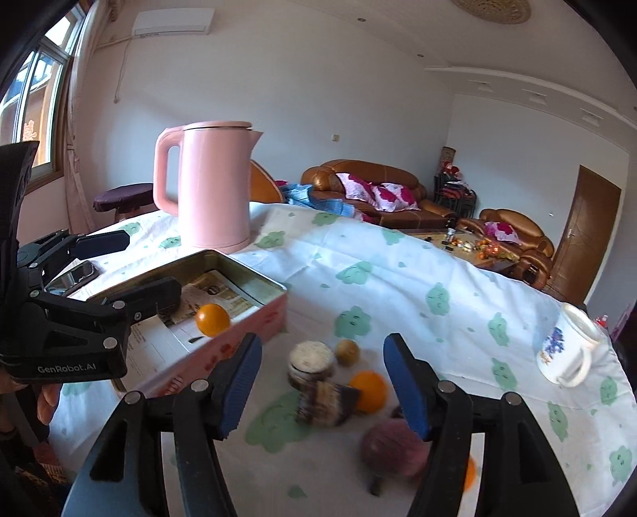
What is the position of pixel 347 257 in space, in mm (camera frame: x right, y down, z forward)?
(46, -28, 422)

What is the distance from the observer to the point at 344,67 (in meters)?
2.202

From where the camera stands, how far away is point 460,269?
38.0cm

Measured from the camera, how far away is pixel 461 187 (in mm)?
3371

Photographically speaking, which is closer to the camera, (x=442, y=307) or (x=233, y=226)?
(x=442, y=307)

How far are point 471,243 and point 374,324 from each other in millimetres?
1990

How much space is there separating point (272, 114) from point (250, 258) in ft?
8.071

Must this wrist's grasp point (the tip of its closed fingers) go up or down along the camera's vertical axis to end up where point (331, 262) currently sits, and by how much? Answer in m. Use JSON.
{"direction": "up", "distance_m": 0.056}

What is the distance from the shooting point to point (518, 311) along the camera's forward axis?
31.8 cm

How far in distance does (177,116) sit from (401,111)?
9.956ft

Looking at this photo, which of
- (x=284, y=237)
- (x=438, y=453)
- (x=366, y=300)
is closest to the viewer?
(x=438, y=453)

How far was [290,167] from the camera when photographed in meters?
2.586

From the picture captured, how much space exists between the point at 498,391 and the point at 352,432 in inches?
7.39

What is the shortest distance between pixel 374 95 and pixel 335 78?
0.654 m

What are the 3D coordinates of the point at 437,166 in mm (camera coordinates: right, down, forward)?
(2177, -2022, 3909)

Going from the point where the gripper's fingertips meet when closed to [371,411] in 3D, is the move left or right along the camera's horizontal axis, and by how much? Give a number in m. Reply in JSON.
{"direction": "right", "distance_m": 0.040}

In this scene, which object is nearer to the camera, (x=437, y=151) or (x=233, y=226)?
(x=233, y=226)

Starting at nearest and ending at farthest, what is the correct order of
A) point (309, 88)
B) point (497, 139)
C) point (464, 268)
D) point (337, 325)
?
point (337, 325)
point (464, 268)
point (309, 88)
point (497, 139)

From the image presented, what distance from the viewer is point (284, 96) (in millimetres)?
2117

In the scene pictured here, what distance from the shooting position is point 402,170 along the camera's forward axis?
3.276m

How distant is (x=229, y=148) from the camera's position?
0.330m

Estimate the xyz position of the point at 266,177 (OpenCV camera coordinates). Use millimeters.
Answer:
(-322, -564, 1334)

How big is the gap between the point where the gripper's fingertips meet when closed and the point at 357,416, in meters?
0.108

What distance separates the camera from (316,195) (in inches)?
86.73

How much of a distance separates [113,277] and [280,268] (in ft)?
0.930

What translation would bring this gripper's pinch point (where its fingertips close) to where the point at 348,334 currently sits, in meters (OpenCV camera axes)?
(0.031, 0.035, 0.150)

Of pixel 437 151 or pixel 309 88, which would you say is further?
pixel 437 151
